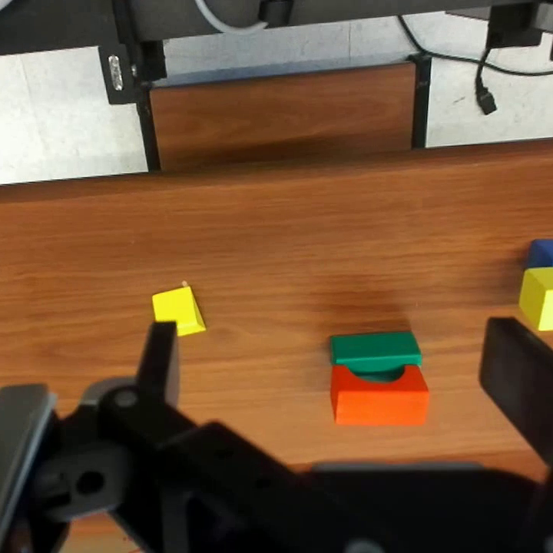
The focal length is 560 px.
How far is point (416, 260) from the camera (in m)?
0.392
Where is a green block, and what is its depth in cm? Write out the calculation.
Position in the image: (379, 352)
Endpoints: (331, 356), (419, 350)
Apparent size = sqrt((419 - 331)**2 + (356 - 350)**2) = 88 px
Physical size ~ 6.3 cm
Distance from the camera = focal length * physical size / apparent size = 560 * 6.3 / 88 = 40.1 cm
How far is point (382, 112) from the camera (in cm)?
98.6
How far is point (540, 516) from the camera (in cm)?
7.4
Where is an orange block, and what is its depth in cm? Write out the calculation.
Position in the image: (376, 404)
Endpoints: (331, 395), (428, 395)
Apparent size = 428 - 331 = 97 px
Physical size ~ 6.4 cm
Distance from the camera = focal length * physical size / apparent size = 560 * 6.4 / 97 = 36.9 cm
